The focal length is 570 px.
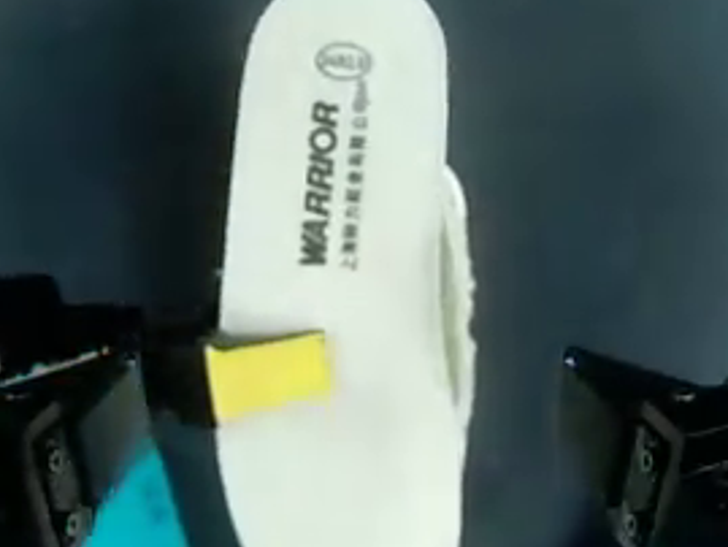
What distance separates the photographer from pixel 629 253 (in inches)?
13.30

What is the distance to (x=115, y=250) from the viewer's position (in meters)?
0.386

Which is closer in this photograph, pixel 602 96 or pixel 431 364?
pixel 431 364

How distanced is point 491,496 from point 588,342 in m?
0.141

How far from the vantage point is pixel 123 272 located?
39.0 cm

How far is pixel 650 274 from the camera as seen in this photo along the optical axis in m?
0.340

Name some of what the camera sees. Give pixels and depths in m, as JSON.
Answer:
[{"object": "insole", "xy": [331, 231], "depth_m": 0.179}]

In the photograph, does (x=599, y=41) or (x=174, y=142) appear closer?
(x=599, y=41)

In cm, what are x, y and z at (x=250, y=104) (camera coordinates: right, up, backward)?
(-3.6, 5.3, -17.4)

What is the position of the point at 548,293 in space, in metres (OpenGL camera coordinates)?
(0.116, -0.016, -0.353)

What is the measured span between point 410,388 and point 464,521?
11.32 inches

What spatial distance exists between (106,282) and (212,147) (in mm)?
136

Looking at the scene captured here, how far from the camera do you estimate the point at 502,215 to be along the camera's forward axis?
0.341m

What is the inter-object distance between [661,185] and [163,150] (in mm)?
324

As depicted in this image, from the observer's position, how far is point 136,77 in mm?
346

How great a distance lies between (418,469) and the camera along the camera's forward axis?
0.622 feet

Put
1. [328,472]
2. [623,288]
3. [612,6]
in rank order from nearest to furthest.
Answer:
[328,472], [612,6], [623,288]

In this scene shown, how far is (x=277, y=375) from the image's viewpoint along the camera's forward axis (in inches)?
6.90
